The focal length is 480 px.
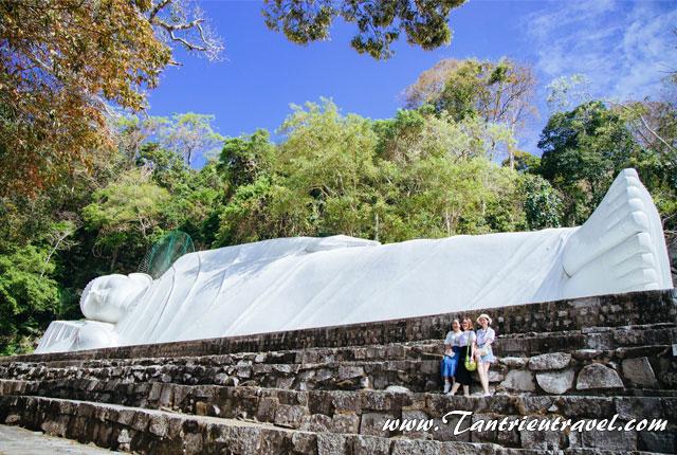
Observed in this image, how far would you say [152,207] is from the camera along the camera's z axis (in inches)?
677

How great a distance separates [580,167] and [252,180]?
10858 mm

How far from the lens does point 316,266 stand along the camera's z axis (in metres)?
6.68

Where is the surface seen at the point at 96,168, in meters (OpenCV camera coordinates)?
(-9.62, -2.34, 19.27)

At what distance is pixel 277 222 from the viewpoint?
14062 mm

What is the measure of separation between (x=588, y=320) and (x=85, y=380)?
4228 millimetres

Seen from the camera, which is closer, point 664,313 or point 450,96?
point 664,313

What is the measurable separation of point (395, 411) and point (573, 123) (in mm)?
15960

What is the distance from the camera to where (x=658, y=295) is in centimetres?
253

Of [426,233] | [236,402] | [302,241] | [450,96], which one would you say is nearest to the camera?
[236,402]

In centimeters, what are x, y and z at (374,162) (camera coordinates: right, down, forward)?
(105, -188, 1396)

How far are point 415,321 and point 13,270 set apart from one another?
50.0ft

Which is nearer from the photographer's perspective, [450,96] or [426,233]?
[426,233]

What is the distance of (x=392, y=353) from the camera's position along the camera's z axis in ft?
9.90

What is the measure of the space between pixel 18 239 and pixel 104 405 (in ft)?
44.5

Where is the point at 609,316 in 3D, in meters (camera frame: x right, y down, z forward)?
(1.48, 0.49, 2.64)

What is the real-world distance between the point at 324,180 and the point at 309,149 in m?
0.99

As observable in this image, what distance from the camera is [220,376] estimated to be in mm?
3771

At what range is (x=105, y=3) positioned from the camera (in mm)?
3982

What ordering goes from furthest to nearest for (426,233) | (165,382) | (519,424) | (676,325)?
(426,233) > (165,382) > (676,325) > (519,424)

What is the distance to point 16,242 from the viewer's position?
14805 millimetres

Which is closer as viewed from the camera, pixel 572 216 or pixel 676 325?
pixel 676 325

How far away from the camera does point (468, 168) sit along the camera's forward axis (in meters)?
10.8
